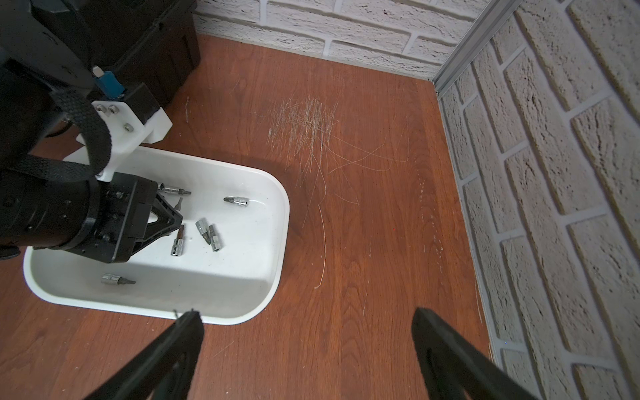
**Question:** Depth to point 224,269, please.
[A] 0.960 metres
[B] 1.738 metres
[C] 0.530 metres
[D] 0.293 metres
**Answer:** [D]

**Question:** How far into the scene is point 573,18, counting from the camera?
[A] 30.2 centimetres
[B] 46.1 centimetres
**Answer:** [A]

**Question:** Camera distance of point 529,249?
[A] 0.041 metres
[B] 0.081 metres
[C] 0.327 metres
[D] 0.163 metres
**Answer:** [C]

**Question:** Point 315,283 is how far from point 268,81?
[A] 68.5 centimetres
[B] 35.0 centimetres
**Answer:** [B]

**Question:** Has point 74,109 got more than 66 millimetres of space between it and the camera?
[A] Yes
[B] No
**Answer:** [A]

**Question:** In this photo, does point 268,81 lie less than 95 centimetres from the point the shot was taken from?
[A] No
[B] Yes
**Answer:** [B]

